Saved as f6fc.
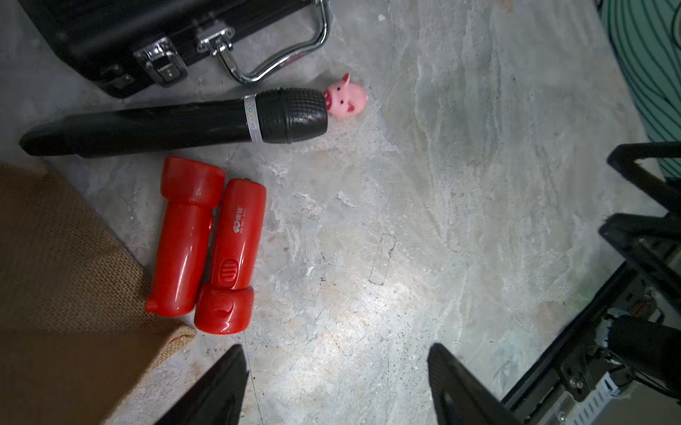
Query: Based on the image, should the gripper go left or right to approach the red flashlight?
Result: left
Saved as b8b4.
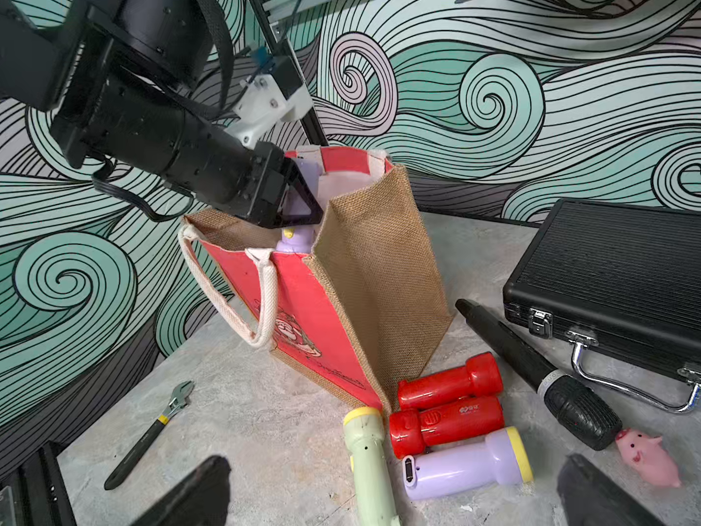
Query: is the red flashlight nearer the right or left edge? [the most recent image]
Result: right
